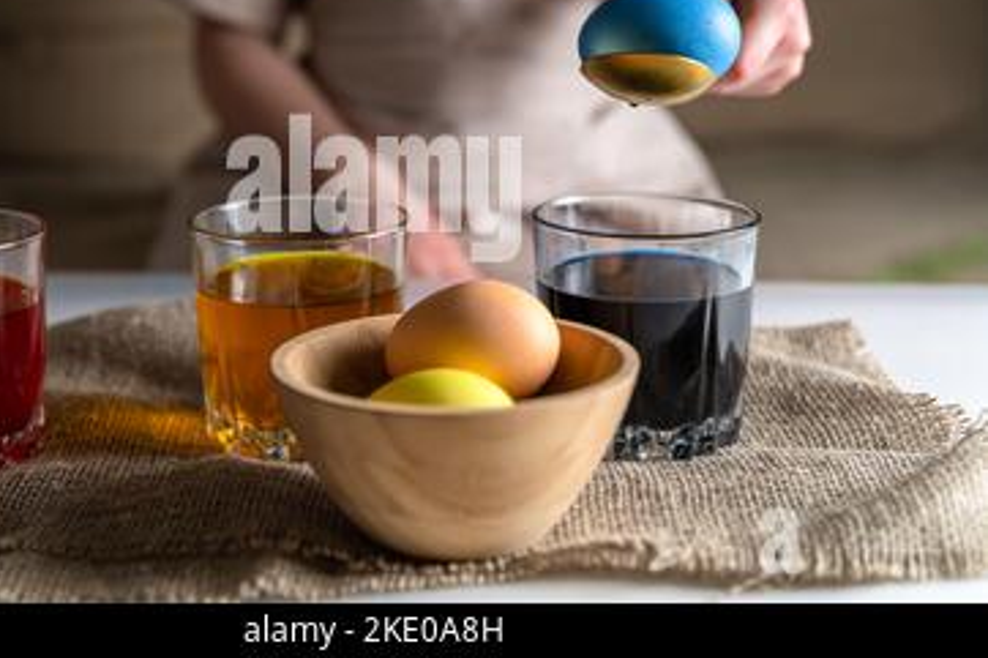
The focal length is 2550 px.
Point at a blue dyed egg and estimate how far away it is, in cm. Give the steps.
Pixel: (664, 25)
Edges: (585, 23), (738, 25)
Apparent span = √((738 - 585)² + (25 - 23)²) = 153 px
Real span ≈ 5.4 cm
Depth = focal length · real span / apparent span = 2550 · 5.4 / 153 = 90.0 cm
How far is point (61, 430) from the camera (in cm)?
96.4
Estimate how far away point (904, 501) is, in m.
0.846
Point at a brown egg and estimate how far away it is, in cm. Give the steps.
Pixel: (478, 337)
Edges: (391, 331), (560, 342)
Apparent span = √((560 - 391)² + (342 - 331)²) = 169 px
Real span ≈ 5.6 cm
Depth = focal length · real span / apparent span = 2550 · 5.6 / 169 = 84.5 cm
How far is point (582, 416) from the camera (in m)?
0.801
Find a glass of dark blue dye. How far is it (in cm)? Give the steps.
Pixel: (659, 307)
Edges: (612, 195), (719, 446)
Apparent span = √((719 - 612)² + (446 - 195)²) = 273 px
Real span ≈ 9.7 cm
Depth = focal length · real span / apparent span = 2550 · 9.7 / 273 = 90.6 cm
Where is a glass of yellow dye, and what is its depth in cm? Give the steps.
Pixel: (282, 298)
Edges: (208, 430), (347, 200)
Apparent span = √((347 - 208)² + (430 - 200)²) = 269 px
Real span ≈ 9.9 cm
Depth = focal length · real span / apparent span = 2550 · 9.9 / 269 = 93.8 cm
